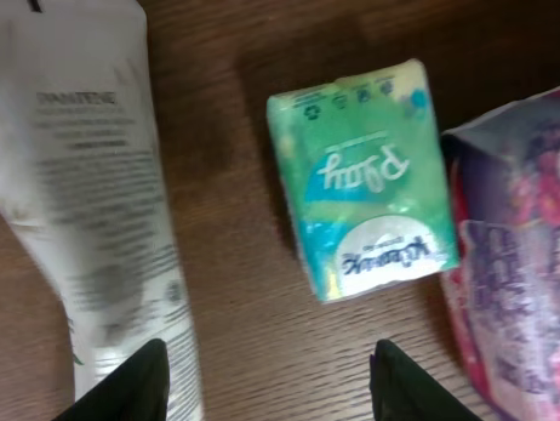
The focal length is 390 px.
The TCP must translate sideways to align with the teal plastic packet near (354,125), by 0.029 m right.
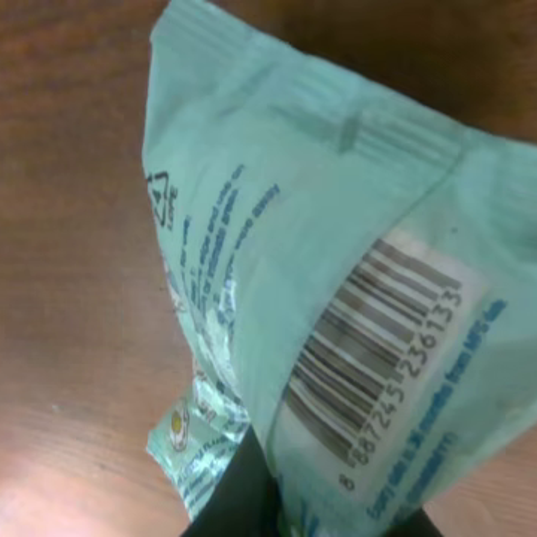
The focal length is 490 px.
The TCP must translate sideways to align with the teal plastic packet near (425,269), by 0.015 m right.
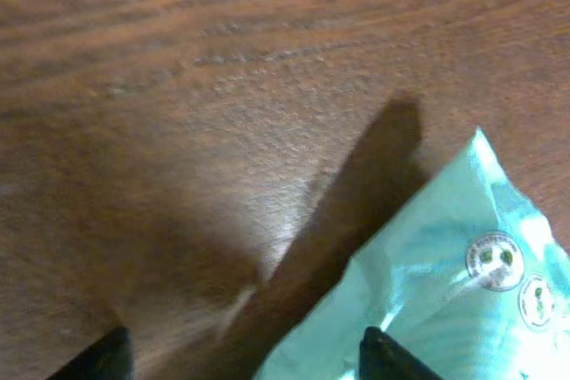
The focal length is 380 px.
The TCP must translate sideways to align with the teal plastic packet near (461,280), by 0.058 m right.
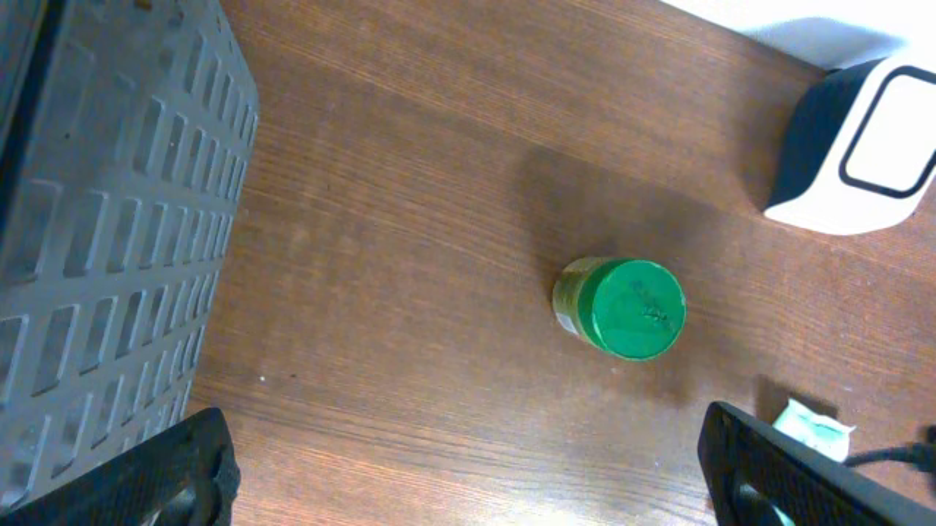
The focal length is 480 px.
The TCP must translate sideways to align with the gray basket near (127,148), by 0.117 m left.
